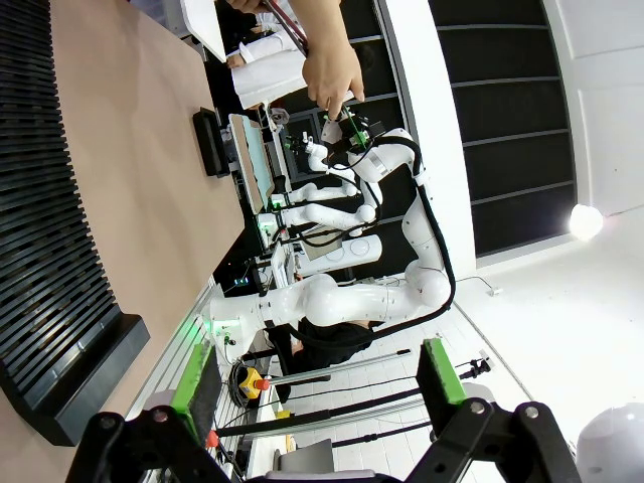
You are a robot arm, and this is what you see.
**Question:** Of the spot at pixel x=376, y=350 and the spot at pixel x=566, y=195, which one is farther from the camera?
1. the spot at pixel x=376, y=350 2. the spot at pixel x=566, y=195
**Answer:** 2

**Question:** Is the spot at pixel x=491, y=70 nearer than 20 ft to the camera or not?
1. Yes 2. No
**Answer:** 1

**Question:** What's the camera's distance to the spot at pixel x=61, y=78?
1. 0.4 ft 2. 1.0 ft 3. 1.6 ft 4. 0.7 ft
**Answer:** 2

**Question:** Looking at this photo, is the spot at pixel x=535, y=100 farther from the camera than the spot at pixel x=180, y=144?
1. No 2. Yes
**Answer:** 2

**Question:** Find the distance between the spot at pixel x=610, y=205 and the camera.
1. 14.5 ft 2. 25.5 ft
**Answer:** 1

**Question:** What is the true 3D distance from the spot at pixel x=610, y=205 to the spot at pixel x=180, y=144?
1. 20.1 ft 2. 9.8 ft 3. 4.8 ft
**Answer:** 1

